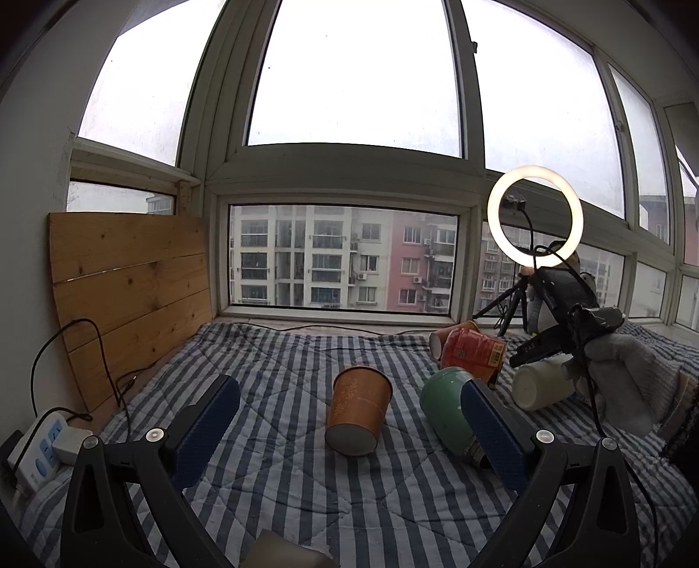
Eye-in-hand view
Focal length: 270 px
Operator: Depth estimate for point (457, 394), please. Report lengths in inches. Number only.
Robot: 10.5
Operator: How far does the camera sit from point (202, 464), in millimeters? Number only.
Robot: 71
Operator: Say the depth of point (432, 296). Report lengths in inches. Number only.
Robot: 30.1
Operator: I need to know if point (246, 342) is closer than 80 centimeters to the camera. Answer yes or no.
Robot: Yes
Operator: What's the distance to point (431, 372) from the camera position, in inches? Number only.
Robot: 17.4
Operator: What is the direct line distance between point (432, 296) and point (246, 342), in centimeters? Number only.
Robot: 52.2
